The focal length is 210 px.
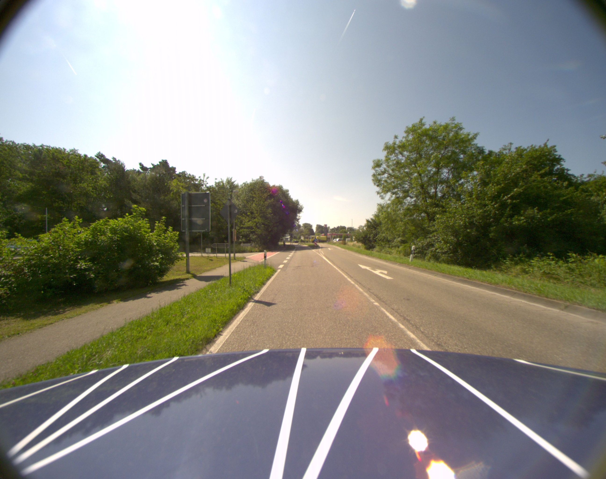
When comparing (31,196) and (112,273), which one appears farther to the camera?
(31,196)

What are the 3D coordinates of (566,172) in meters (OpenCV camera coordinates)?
(17.50, -4.63, 14.18)

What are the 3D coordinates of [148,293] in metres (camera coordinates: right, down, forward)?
(-5.61, 1.88, 7.69)

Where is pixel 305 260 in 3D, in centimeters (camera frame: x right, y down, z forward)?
(11, 149, 1681)

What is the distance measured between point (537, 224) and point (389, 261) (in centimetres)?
660

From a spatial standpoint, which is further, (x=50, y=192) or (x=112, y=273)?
(x=50, y=192)

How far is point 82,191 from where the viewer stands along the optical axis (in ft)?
90.2

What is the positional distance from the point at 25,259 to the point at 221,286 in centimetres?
579

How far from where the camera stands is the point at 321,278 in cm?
909

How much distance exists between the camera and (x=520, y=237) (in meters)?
12.3

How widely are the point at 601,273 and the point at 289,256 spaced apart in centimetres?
1881

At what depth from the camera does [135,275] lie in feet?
26.5

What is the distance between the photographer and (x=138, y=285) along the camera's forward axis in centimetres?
880

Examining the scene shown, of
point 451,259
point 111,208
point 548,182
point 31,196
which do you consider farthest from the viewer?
point 111,208

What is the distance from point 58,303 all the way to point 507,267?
16.7 meters

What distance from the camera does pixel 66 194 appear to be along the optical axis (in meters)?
25.9

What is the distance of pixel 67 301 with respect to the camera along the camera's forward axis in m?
6.93

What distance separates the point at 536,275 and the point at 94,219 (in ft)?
136

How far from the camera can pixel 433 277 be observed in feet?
27.3

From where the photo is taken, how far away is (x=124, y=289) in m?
8.29

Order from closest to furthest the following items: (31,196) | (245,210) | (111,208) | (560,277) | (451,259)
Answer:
(560,277) < (451,259) < (31,196) < (111,208) < (245,210)

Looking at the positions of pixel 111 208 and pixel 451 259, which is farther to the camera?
pixel 111 208

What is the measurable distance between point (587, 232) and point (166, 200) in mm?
39953
